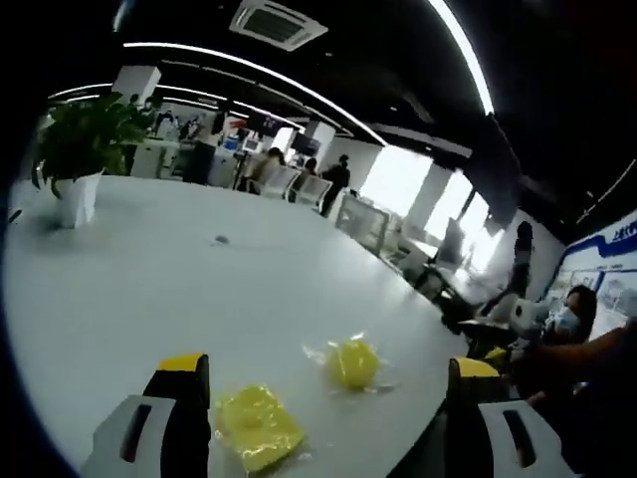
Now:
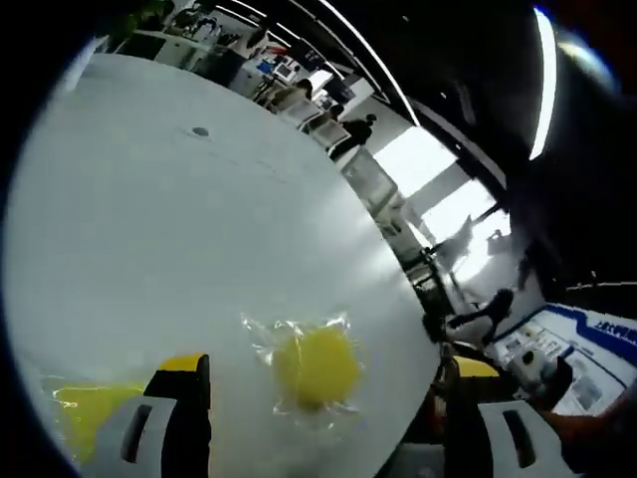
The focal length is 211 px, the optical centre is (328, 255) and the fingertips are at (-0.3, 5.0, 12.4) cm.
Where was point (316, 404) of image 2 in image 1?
[360, 387]
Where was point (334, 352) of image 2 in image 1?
[361, 354]
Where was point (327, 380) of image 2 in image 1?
[360, 371]
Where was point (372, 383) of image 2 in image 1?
[401, 370]
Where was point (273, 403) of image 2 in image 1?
[332, 392]
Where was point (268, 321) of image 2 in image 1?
[319, 347]
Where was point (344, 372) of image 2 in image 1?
[371, 364]
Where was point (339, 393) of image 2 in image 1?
[370, 378]
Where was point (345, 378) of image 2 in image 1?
[372, 368]
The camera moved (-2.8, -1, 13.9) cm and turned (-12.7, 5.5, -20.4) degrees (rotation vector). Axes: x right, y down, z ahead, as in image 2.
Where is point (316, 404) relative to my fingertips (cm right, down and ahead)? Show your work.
Same point in image 1: (360, 387)
Lens distortion: significant, but it mostly cancels in the depth
With the camera's turn undone = (360, 387) rotated by (12.7, -5.5, 20.4) degrees = (302, 329)
Disparity in y = 329 − 404 = -75 px
Pixels from centre = 329 − 255 = 74 px
Depth = (focal length × move down − pixels from centre × move ahead) ÷ disparity = (211 × (-1) − 74 × 13.9) ÷ (-75) = (-211 − 1028.6) ÷ (-75) = -1239.6 ÷ (-75) = 16.5 cm
Right of the camera ≈ -1.2 cm
Down from the camera ≈ 14.2 cm
Offset = (right, down, depth) − fingertips = (-1.2, 14.2, 16.5) − (-0.3, 5.0, 12.4) = (-0.9, 9.2, 4.1) cm
Would the fingertips close on that exact spot? no
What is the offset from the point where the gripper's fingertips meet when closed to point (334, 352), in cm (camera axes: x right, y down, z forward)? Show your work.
Same point in image 1: (361, 354)
Lens distortion: too large to triangulate
Depth by eye ≈ 18.0 cm
Right of the camera ≈ 0.6 cm
Down from the camera ≈ 8.8 cm
Offset = (right, down, depth) − fingertips = (0.6, 8.8, 18.0) − (-0.3, 5.0, 12.4) = (0.9, 3.8, 5.6) cm
Would the fingertips close on that exact spot? no
